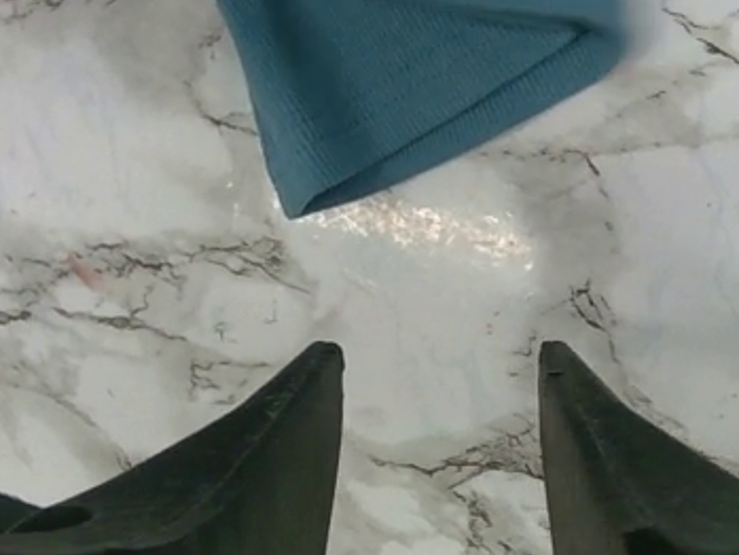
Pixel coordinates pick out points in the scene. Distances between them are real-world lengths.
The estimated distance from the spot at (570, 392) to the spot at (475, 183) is ten centimetres.
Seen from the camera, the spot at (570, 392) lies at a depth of eleven centimetres.
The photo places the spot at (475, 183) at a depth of twenty-one centimetres.
